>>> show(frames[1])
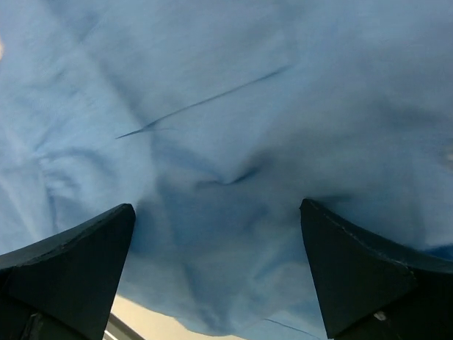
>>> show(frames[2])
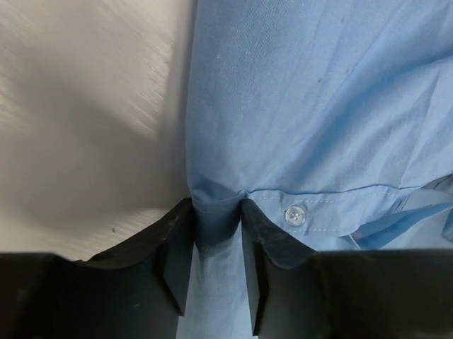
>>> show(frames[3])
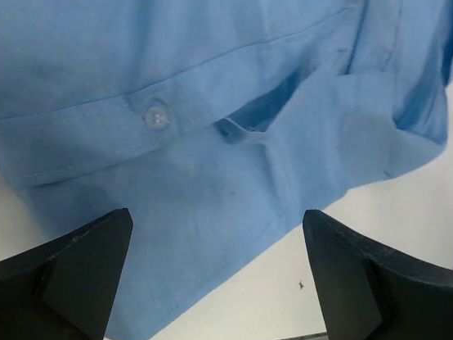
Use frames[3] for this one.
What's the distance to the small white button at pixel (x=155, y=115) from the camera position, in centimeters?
Approx. 14.5 centimetres.
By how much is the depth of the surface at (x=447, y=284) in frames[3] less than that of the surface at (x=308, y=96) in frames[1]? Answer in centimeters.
6.1 centimetres.
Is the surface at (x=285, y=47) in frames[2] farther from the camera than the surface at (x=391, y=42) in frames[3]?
No.
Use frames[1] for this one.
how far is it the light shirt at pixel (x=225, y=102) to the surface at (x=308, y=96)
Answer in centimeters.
Approx. 3.8 centimetres.
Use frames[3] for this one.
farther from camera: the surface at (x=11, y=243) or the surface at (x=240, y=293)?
The surface at (x=240, y=293).
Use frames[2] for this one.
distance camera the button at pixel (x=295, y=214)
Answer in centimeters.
Approx. 15.1 centimetres.
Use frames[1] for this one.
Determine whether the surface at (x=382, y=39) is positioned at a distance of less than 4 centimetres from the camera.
No.
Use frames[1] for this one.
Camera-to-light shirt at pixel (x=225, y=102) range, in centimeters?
Approx. 13.8 centimetres.
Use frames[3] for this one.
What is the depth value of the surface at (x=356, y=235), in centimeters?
Approx. 10.5 centimetres.
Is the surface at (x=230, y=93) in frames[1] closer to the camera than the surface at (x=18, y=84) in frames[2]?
No.
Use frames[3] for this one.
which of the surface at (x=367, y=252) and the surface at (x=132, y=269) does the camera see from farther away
The surface at (x=132, y=269).
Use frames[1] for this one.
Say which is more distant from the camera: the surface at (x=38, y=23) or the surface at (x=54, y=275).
The surface at (x=38, y=23).
